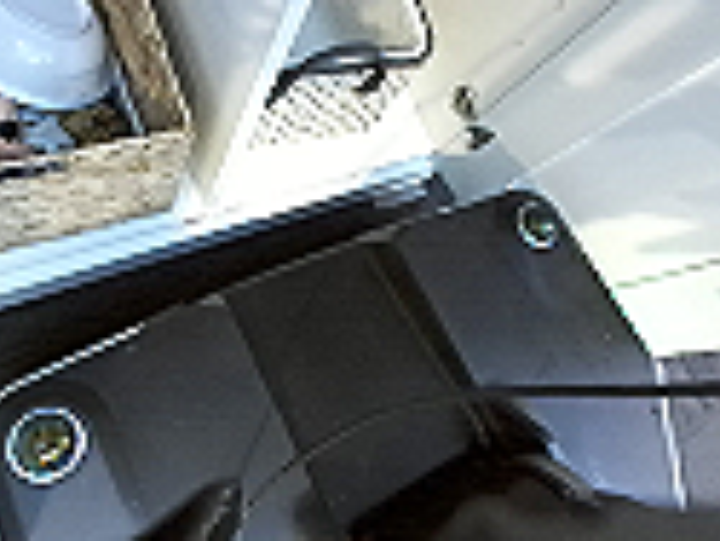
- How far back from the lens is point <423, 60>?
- 26 inches
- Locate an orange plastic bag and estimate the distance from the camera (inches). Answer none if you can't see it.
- none
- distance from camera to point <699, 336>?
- 27 inches
